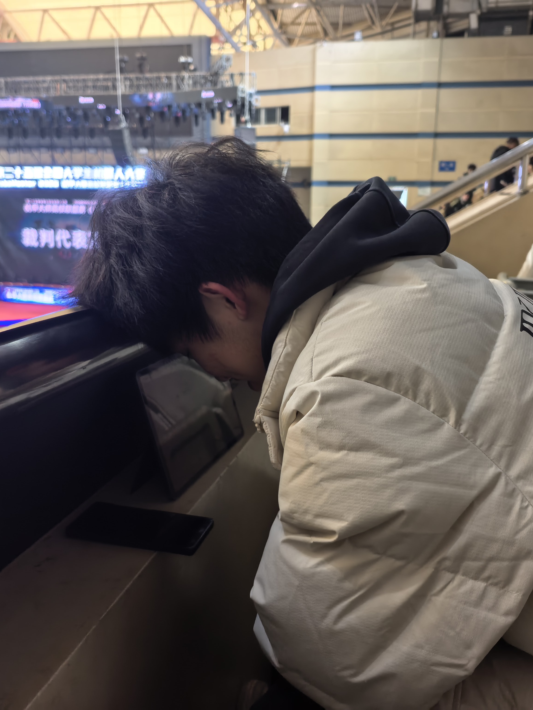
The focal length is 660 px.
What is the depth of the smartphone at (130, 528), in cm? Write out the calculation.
Opposite edges: (76, 519), (205, 538)
Real size parallel to the image plane ≈ 16.0 cm
Apparent size = √((205 - 76)² + (538 - 519)²) = 130 px
Depth = focal length × real size / apparent size = 660 × 16.0 / 130 = 81.2 cm
